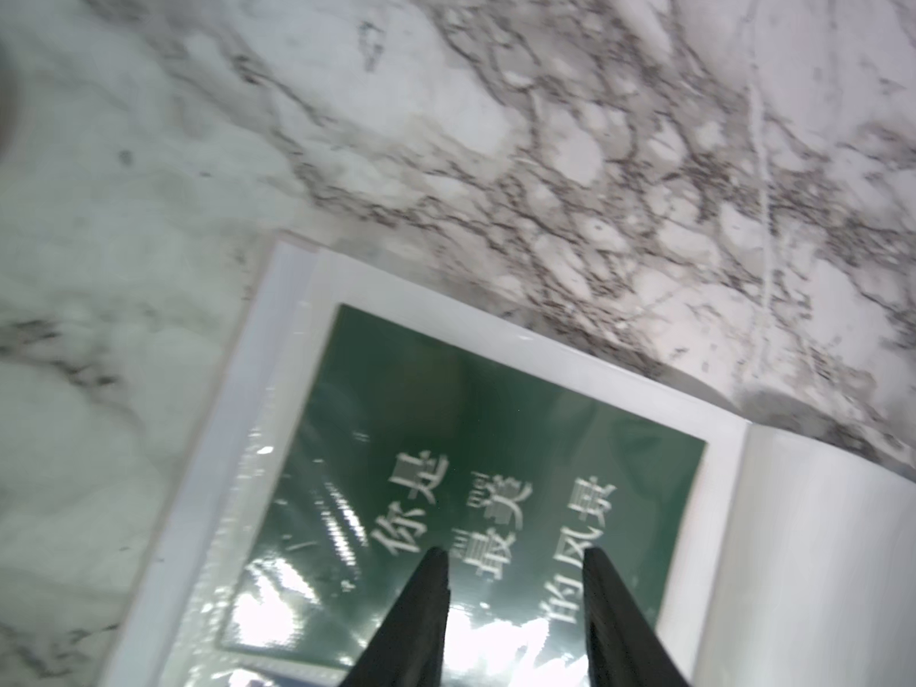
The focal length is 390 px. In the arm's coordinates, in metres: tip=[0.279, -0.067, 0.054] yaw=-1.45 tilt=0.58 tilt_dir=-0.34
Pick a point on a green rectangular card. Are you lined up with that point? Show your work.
Green rectangular card: pixel (444, 450)
Spot straight below the gripper: (479, 515)
Gap right in the picture ≈ -0.012 m
Gap up in the picture ≈ 0.021 m
Picture right, in the arm's axes = (cos(yaw), sin(yaw)) = (cos(-1.45), sin(-1.45)) = (0.121, -0.993)
Picture up, in the arm's axes = (-sin(yaw), cos(yaw)) = (0.993, 0.121)
Move = gap right · picture right + gap up · picture up = -0.012 · (0.121, -0.993) + 0.021 · (0.993, 0.121) = (0.019, 0.014) m
Goal = tip + move = (0.279, -0.067) + (0.019, 0.014) = (0.298, -0.053) m
Distance to move = √(0.019² + 0.014²) = 0.024 m
Lined up (within 0.02 m)? 0.024 ≥ 0.02, so no
